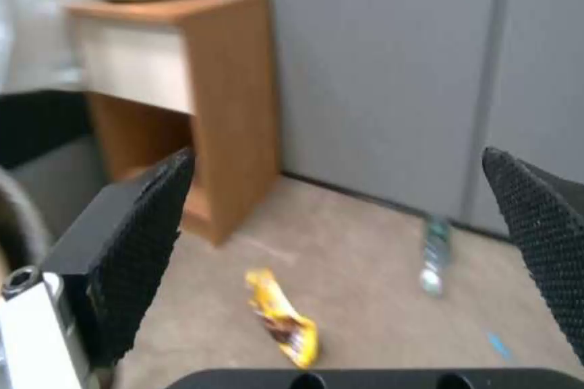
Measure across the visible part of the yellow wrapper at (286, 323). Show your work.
True size: about 23.3 cm
Endpoints: (245, 275), (316, 358)
Apparent size = sqrt((316 - 245)^2 + (358 - 275)^2) = 109 px
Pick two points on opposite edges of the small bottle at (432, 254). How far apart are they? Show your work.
True size: about 6.0 cm
Endpoints: (423, 254), (449, 256)
Apparent size = sqrt((449 - 423)^2 + (256 - 254)^2) = 26 px
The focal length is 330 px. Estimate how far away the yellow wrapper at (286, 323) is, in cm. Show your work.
Depth = focal length * true size / apparent size = 330 * 23.3 / 109 = 70.5 cm
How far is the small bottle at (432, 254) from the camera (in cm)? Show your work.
Depth = focal length * true size / apparent size = 330 * 6.0 / 26 = 76.2 cm
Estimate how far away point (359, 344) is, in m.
0.619
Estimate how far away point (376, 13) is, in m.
0.784
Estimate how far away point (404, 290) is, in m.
0.715
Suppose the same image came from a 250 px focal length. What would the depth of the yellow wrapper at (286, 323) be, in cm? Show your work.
Depth = focal length * true size / apparent size = 250 * 23.3 / 109 = 53.4 cm
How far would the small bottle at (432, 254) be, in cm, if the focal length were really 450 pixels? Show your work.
Depth = focal length * true size / apparent size = 450 * 6.0 / 26 = 103.8 cm
